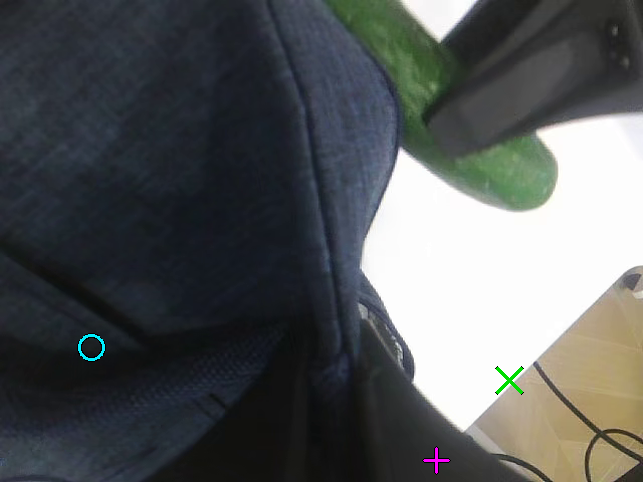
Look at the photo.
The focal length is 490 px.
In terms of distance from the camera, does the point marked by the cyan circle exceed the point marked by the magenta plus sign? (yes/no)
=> Yes.
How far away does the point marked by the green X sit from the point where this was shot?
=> 36.4 cm.
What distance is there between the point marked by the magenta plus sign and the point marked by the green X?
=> 33.4 cm.
